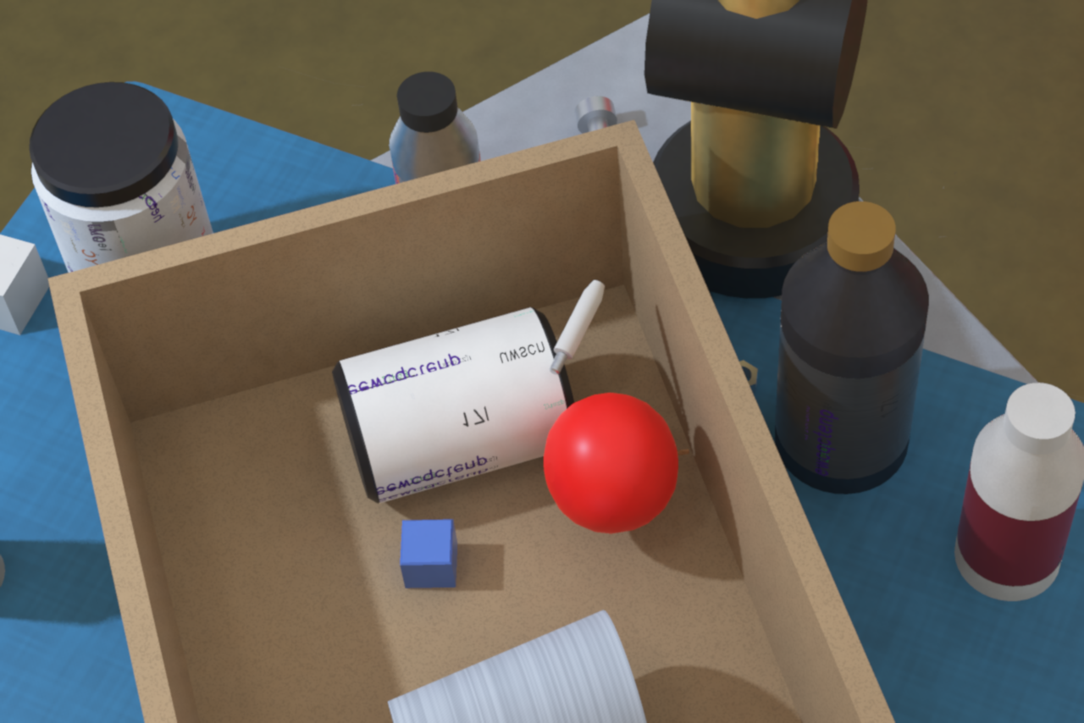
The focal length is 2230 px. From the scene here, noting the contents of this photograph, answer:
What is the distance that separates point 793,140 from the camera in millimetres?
1131

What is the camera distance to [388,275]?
3.738 feet

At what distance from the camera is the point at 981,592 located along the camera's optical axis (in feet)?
3.580

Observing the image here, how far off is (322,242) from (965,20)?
4.718 ft

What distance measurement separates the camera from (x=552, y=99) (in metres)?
1.289

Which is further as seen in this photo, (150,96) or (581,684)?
(150,96)

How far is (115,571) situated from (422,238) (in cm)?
24.2

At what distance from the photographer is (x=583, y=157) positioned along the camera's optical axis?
3.642 ft

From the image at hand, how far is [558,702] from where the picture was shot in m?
0.988

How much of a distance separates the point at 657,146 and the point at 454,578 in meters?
0.303

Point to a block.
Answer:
(428, 554)

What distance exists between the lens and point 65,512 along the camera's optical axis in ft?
3.770

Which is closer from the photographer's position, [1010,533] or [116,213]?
[1010,533]

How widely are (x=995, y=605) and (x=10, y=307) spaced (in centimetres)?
53.9

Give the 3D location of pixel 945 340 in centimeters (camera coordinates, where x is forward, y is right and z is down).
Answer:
(117.8, 21.3, -1.1)

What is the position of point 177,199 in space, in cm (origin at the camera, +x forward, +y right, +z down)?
(112.6, -18.4, -8.2)

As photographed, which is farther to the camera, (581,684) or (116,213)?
(116,213)

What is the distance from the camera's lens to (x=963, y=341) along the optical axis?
117.7cm
